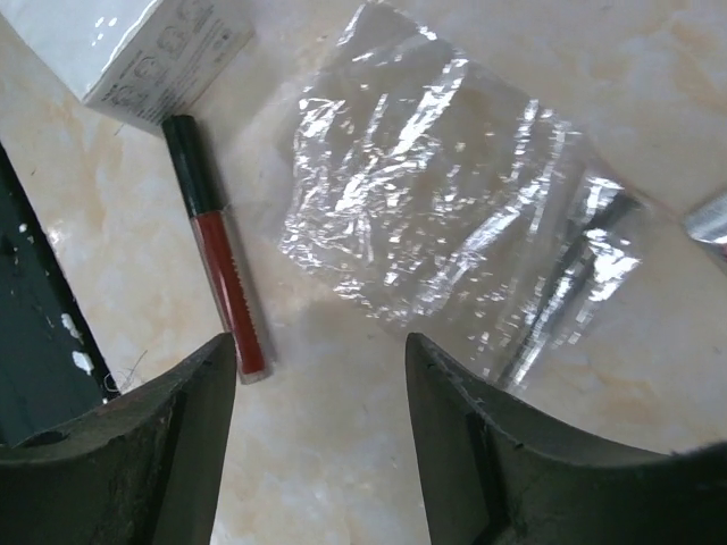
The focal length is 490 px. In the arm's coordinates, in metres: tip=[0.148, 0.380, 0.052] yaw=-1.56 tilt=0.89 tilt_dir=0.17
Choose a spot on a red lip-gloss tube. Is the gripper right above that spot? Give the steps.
Red lip-gloss tube: pixel (182, 131)
Going straight down, the gripper lands at: (342, 330)
Gap right in the image ≈ -0.059 m
Gap up in the image ≈ 0.075 m
Image right, in the arm's axes = (cos(yaw), sin(yaw)) = (cos(-1.56), sin(-1.56)) = (0.011, -1.000)
Image up, in the arm's axes = (-sin(yaw), cos(yaw)) = (1.000, 0.011)
Move = gap right · image right + gap up · image up = -0.059 · (0.011, -1.000) + 0.075 · (1.000, 0.011) = (0.074, 0.060) m
New position = tip + move = (0.148, 0.380) + (0.074, 0.060) = (0.222, 0.440) m
Length of the move = √(0.074² + 0.060²) = 0.095 m
Lined up (within 0.02 m)? 0.095 ≥ 0.02, so no
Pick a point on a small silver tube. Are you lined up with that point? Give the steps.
Small silver tube: pixel (726, 227)
Going straight down, the gripper lands at: (342, 330)
Gap right in the image ≈ 0.125 m
Gap up in the image ≈ 0.036 m
Image right, in the arm's axes = (cos(yaw), sin(yaw)) = (cos(-1.56), sin(-1.56)) = (0.011, -1.000)
Image up, in the arm's axes = (-sin(yaw), cos(yaw)) = (1.000, 0.011)
Move = gap right · image right + gap up · image up = 0.125 · (0.011, -1.000) + 0.036 · (1.000, 0.011) = (0.037, -0.125) m
New position = tip + move = (0.148, 0.380) + (0.037, -0.125) = (0.185, 0.255) m
Length of the move = √(0.037² + (-0.125)²) = 0.130 m
Lined up (within 0.02 m)? 0.130 ≥ 0.02, so no
